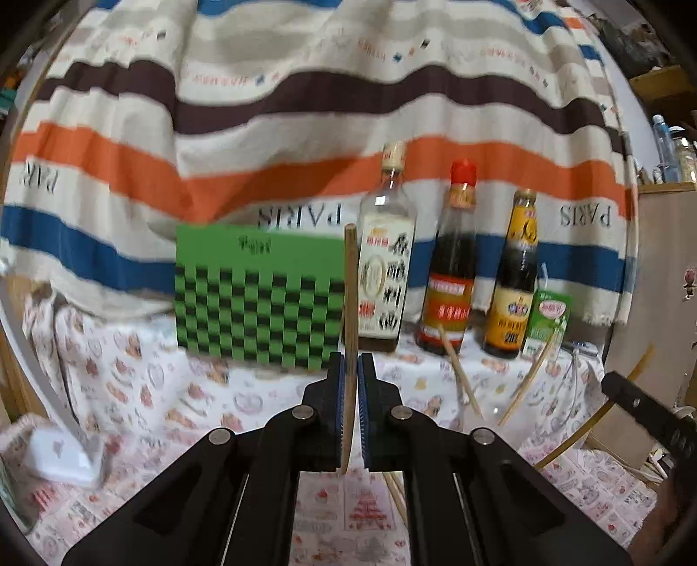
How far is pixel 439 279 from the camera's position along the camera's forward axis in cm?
32.0

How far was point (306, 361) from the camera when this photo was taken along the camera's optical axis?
258mm

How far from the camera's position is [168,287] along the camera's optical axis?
0.993 ft

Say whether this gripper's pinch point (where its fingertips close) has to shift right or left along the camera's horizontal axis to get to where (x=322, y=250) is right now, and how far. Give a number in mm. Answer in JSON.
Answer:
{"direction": "left", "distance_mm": 21}

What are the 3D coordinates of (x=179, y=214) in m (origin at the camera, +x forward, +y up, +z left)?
(0.279, 0.095, 0.210)

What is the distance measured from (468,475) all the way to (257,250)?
22.7 centimetres

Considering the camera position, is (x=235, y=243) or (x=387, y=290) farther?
(x=387, y=290)

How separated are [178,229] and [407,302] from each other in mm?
289

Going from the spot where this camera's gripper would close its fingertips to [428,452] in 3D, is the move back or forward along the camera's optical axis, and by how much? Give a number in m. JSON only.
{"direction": "back", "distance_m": 0.071}

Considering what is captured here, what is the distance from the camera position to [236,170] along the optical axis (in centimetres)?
27.7

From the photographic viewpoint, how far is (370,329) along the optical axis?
1.023 ft

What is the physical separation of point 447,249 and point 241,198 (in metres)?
0.267

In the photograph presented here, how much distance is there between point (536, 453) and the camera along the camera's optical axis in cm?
29.1

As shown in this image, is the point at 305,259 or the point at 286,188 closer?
the point at 305,259

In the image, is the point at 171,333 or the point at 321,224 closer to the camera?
the point at 171,333

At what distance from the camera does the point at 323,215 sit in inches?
14.70

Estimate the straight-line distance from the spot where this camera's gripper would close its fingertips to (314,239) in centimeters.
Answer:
13.4

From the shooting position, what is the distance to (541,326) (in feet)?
1.103

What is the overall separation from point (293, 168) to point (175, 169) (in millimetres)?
158

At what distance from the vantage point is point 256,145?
26.7 cm

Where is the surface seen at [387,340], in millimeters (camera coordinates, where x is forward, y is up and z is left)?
(318, -61, -49)

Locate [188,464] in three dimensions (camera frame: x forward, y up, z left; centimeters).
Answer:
(5.1, -4.7, 4.3)

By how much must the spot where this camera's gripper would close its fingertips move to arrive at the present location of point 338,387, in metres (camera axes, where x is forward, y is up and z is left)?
(-0.034, -0.002, 0.003)

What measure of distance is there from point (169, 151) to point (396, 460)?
37.8 cm

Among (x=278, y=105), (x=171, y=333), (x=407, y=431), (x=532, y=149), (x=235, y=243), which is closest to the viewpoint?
(x=407, y=431)

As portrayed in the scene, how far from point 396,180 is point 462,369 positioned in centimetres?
24.2

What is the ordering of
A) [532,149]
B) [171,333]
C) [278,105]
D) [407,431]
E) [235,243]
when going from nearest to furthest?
[407,431] → [235,243] → [278,105] → [171,333] → [532,149]
